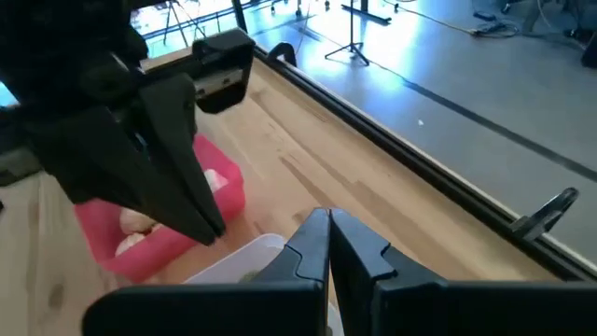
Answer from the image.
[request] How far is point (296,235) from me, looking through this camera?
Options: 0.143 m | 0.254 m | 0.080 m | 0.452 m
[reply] 0.080 m
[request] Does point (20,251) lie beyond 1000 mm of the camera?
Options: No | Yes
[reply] No
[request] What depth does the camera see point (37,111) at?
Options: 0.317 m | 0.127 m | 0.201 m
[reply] 0.127 m
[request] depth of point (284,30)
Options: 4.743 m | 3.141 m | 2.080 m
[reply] 3.141 m
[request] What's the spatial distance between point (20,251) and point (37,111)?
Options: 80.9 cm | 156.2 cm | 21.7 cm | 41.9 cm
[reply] 41.9 cm
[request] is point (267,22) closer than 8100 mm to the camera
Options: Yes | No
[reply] Yes
